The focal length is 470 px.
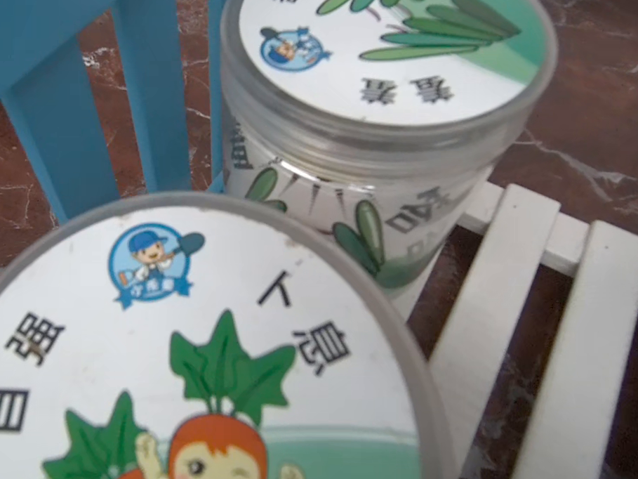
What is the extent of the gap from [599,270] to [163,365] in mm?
182

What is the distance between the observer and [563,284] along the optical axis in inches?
8.92

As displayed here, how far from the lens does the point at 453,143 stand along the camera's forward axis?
0.119 m

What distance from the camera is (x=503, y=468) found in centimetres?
18.5

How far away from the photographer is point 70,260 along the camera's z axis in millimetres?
84

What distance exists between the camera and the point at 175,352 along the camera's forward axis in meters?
0.078

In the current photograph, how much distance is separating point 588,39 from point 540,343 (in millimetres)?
192

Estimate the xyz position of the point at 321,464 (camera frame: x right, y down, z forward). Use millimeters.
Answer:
(-1, 30, 73)

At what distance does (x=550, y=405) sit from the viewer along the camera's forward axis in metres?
0.180

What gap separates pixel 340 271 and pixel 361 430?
0.026 m

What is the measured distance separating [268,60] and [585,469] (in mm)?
146

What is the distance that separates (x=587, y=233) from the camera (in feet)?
0.732

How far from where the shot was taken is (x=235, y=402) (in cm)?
7.5

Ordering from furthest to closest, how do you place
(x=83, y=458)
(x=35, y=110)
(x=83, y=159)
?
(x=83, y=159) > (x=35, y=110) > (x=83, y=458)

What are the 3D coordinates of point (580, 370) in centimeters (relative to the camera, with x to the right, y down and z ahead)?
(8.0, 3.9, 18.8)

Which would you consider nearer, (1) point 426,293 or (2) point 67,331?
(2) point 67,331

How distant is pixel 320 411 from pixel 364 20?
9.8cm

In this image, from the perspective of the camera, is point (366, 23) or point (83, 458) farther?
point (366, 23)

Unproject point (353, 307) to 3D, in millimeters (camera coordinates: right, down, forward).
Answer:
(5, 11, 88)

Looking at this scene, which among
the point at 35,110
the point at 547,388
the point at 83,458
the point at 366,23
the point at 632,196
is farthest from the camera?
the point at 632,196

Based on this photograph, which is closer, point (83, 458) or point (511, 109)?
point (83, 458)

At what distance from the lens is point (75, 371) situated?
0.239ft
